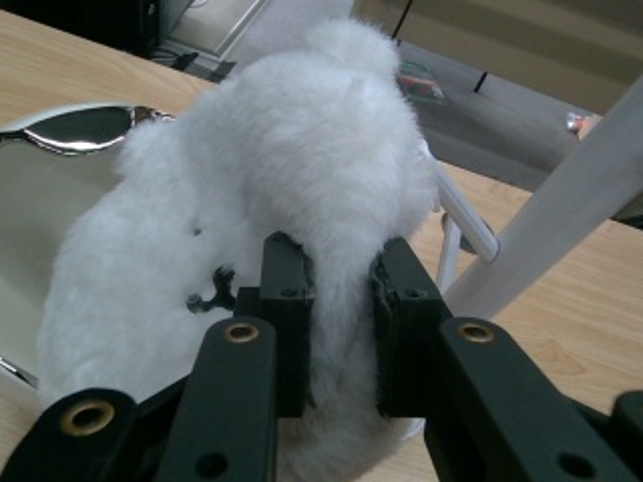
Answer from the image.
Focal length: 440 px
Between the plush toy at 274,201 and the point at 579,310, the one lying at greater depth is the point at 579,310.
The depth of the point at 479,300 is six inches.
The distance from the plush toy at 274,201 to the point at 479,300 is four inches.
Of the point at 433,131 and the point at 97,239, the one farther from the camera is the point at 433,131.
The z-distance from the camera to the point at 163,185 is five inches.
